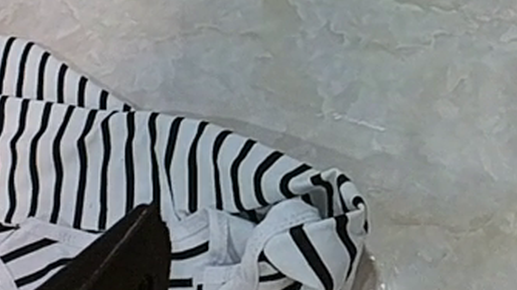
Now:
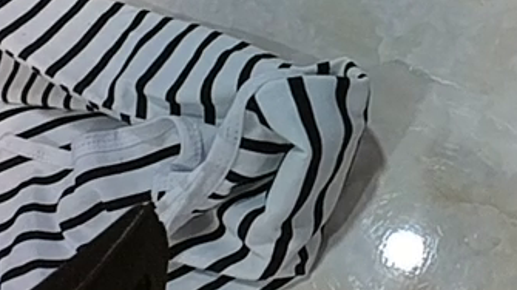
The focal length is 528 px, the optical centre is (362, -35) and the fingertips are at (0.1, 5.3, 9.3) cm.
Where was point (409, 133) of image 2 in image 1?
[359, 175]
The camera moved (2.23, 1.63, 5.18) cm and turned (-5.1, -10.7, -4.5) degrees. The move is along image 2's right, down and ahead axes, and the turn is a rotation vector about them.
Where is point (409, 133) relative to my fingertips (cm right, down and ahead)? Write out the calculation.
In image 1: (359, 175)
Lens distortion: too large to triangulate
Depth ~ 26.4 cm
Right of the camera ~ 2.5 cm
Down from the camera ~ 8.7 cm
From the fingertips = (right, down, depth) - fingertips = (2.5, 8.7, 26.4) - (0.1, 5.3, 9.3) = (2.4, 3.4, 17.1) cm
If I closed now, would that point be between the fingertips? no
